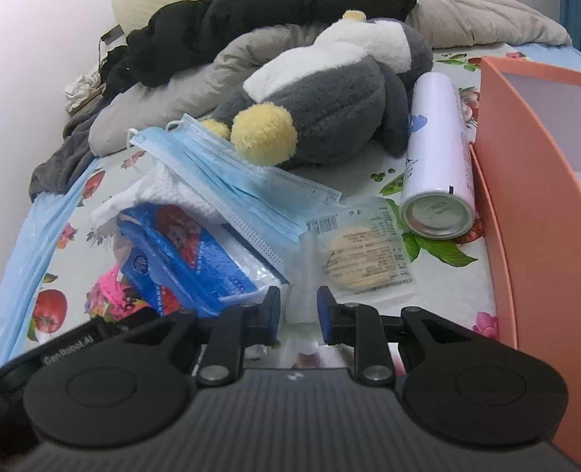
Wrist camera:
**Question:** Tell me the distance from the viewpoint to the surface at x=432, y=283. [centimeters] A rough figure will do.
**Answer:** 18

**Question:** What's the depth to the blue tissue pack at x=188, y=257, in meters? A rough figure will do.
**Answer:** 0.18

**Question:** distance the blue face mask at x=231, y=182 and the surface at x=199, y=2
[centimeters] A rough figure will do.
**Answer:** 52

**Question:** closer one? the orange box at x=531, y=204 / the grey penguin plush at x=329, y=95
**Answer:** orange box

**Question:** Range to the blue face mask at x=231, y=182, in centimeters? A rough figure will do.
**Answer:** 23

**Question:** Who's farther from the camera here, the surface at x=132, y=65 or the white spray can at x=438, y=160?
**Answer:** surface at x=132, y=65

